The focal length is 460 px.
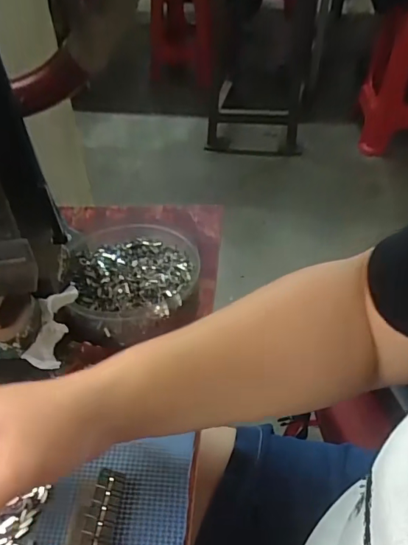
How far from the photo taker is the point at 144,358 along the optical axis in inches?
10.58

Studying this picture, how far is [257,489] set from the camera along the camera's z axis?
17.24 inches

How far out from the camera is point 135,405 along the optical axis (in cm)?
24.8

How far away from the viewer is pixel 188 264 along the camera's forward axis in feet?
1.57

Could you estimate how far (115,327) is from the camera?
408mm

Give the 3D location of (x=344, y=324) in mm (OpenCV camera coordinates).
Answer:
(89, 37, 305)

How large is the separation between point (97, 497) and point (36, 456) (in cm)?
9.6

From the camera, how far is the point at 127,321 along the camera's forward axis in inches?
15.93

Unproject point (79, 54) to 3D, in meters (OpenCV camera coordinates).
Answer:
(-0.120, -0.186, 0.504)

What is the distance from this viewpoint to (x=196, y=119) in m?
2.71

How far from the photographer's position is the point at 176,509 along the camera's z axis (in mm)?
294

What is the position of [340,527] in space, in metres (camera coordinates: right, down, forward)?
(0.113, 0.206, 0.335)

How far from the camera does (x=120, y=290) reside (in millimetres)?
434
